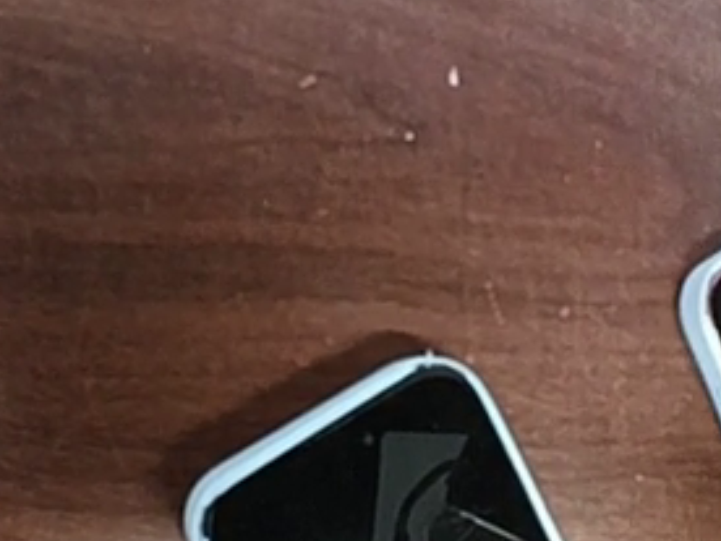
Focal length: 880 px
Pixel (581, 9) nearer to the lens than pixel (421, 414)? (Y/N)
N
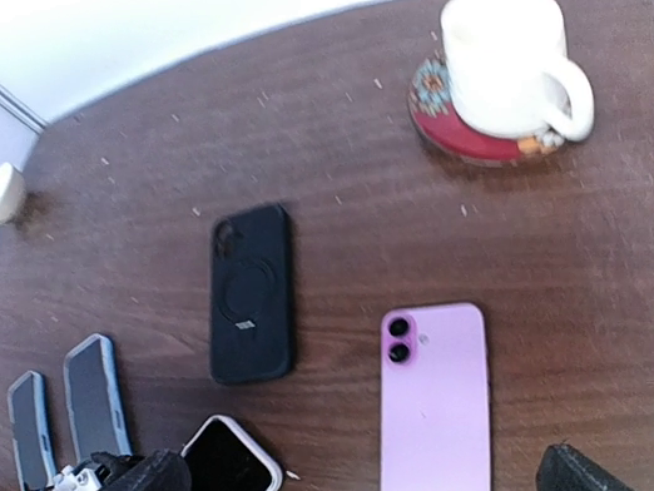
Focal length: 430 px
Pixel (378, 24) nearer to the lens than pixel (589, 411)? (Y/N)
N
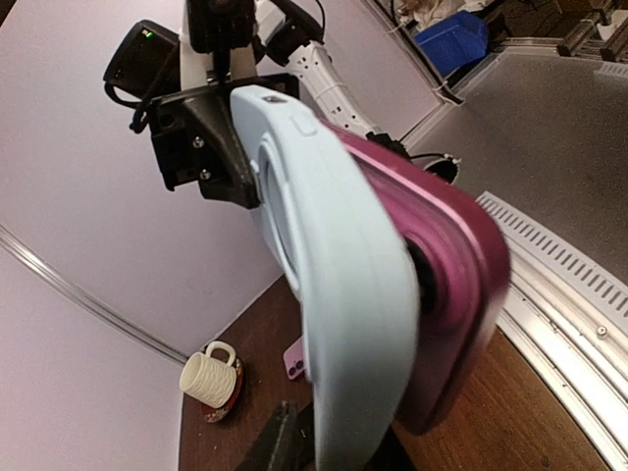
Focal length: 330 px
Pixel (457, 403) nearer to the lens than pixel (231, 121)? (Y/N)
N
